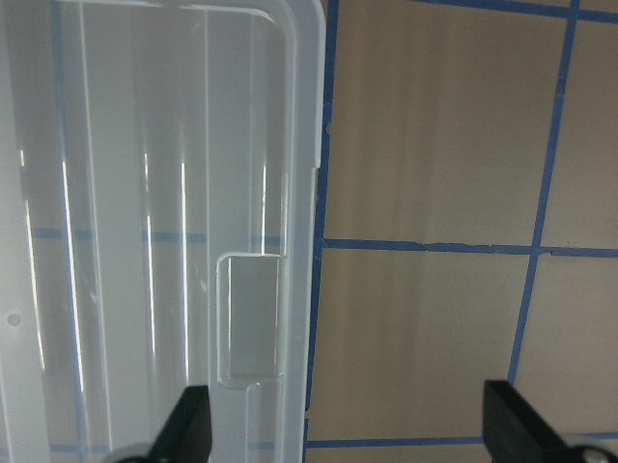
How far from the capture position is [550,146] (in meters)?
0.46

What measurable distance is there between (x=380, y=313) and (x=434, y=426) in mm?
165

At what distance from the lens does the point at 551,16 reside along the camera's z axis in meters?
0.43

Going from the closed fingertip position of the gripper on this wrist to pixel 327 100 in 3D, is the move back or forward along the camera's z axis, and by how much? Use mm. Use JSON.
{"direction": "forward", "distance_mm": 267}

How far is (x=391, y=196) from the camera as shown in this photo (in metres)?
0.46

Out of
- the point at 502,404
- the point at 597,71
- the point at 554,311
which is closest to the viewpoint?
the point at 502,404

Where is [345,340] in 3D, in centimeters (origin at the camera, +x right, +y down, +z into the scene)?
(3.7, 11.9, 49.1)

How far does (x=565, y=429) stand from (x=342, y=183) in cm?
42.6

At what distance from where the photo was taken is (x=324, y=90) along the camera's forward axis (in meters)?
0.42

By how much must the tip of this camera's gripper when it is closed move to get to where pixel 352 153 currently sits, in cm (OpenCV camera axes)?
(2.9, -13.4, 28.2)

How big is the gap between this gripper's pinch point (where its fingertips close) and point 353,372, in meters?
0.36

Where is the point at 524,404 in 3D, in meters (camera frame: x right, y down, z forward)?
(0.060, 0.049, 0.127)

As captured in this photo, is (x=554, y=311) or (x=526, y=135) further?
(x=554, y=311)

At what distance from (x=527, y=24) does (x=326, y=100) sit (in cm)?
20.7

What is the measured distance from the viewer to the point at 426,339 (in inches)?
19.77

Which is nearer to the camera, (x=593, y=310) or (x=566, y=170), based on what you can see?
(x=566, y=170)

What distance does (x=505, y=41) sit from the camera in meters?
0.43

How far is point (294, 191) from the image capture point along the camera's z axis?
246 mm

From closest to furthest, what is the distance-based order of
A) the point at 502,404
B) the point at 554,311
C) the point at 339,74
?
1. the point at 502,404
2. the point at 339,74
3. the point at 554,311

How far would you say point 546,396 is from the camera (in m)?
0.54

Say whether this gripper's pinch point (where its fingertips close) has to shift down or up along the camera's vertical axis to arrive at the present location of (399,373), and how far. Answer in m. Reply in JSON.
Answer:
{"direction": "down", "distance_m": 0.104}

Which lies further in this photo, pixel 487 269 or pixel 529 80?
pixel 487 269

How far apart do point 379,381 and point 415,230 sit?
0.587 ft

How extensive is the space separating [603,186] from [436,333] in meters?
0.24

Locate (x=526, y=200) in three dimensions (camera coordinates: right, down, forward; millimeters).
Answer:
(228, -33, 475)

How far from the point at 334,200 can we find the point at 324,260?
6.5 cm

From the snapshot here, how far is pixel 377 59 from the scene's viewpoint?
42.2 centimetres
